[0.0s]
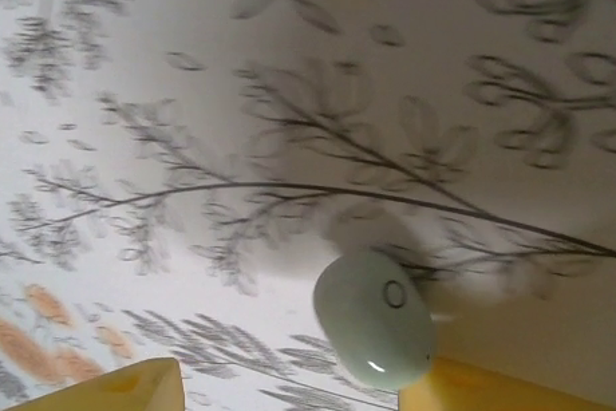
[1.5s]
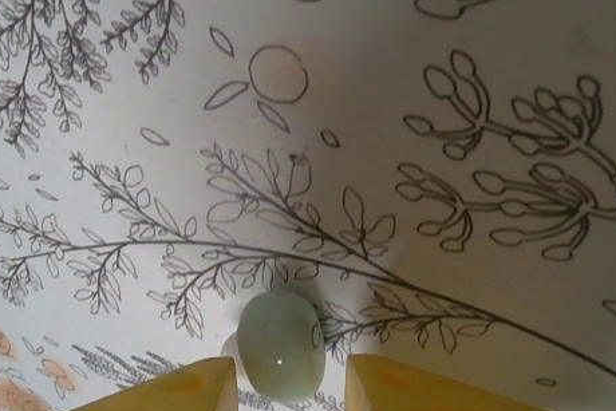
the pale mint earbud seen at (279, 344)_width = 1.6 cm
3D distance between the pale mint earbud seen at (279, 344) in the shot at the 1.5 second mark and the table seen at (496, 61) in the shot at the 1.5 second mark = 5.8 cm
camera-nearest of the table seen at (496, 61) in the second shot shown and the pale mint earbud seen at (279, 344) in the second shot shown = The table
